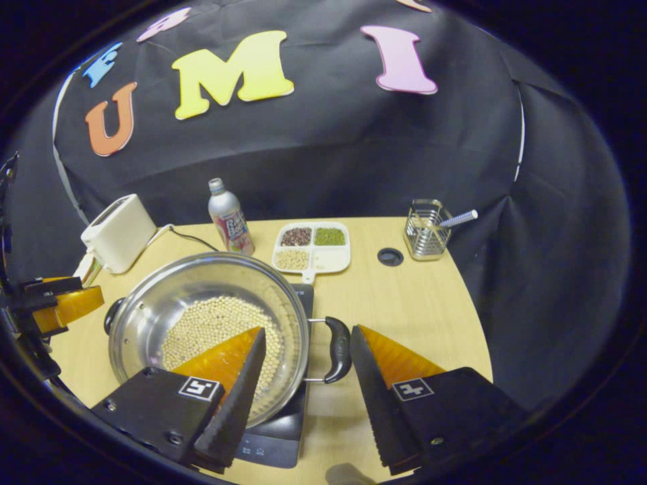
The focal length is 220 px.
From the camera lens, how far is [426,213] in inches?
17.09

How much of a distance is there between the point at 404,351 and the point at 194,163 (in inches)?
27.32

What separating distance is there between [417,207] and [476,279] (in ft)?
2.13

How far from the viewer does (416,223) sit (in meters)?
0.42

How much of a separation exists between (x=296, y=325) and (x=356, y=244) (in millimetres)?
297

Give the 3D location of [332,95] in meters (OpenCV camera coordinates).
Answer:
(0.031, -0.409, 0.422)

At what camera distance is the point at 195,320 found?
263mm

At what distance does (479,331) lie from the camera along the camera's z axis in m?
0.27

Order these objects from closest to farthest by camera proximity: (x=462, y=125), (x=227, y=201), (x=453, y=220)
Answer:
(x=453, y=220)
(x=227, y=201)
(x=462, y=125)

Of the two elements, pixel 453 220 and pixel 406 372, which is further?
pixel 453 220

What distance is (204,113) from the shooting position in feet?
1.41

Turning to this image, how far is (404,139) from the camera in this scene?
492mm

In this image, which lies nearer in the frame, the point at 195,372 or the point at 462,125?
the point at 195,372

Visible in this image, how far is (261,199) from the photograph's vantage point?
63.3cm

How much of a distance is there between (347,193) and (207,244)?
0.42 m

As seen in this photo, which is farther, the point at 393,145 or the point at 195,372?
the point at 393,145

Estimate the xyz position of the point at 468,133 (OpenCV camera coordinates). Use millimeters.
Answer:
(424, -357, 444)

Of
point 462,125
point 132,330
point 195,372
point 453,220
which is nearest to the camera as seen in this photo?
point 195,372

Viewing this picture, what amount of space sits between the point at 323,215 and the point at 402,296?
0.40 meters

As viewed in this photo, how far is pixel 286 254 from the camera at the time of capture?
452 millimetres

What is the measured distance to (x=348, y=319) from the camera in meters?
0.33

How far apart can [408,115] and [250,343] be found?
2.013 ft

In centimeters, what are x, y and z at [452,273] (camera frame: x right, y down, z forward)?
(26.2, 6.7, 38.2)
